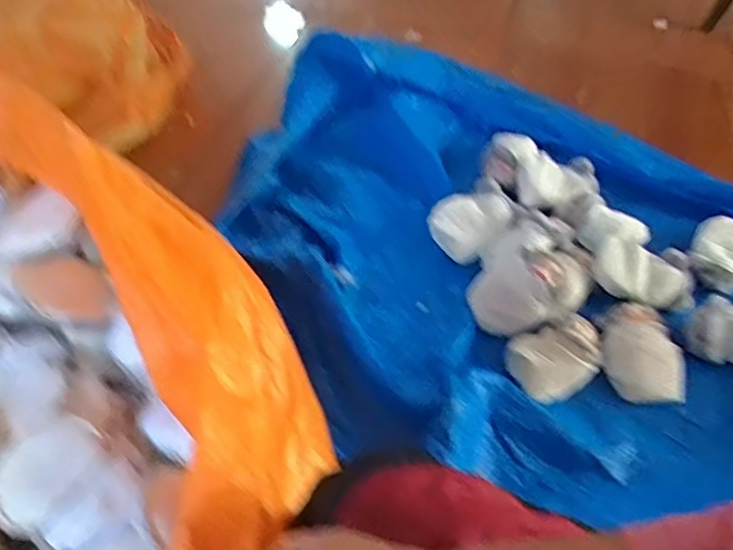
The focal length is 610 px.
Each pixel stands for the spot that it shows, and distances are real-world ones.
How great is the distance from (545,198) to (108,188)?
2.795 feet

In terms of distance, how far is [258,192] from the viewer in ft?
4.179

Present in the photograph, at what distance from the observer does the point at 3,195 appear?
94.5 cm

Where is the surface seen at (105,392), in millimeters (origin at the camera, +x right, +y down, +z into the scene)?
(-359, 162, 836)

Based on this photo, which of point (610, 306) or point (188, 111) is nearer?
point (610, 306)

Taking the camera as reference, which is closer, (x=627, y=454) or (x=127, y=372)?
(x=127, y=372)

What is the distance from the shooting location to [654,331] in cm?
105.8

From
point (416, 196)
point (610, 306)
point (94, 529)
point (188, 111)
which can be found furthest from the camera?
point (188, 111)

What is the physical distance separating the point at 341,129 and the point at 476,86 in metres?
0.336

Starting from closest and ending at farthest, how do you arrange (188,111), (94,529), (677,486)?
(94,529)
(677,486)
(188,111)

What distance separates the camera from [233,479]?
2.188 feet

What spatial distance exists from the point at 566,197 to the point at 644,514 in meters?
0.641

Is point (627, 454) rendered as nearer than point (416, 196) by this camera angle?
Yes

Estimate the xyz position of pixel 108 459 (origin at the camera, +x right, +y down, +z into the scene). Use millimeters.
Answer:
(-308, 221, 728)

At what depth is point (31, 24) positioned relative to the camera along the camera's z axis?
4.527 feet

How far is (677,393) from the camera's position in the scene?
39.94 inches

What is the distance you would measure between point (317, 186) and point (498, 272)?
1.510 ft

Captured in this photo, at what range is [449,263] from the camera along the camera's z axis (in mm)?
1206

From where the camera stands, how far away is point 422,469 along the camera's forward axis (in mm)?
495

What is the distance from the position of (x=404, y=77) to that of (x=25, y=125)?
815mm

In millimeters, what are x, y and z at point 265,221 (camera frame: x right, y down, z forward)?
(-202, -107, 1218)

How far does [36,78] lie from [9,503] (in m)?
1.109

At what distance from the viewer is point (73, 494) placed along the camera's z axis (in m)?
0.693
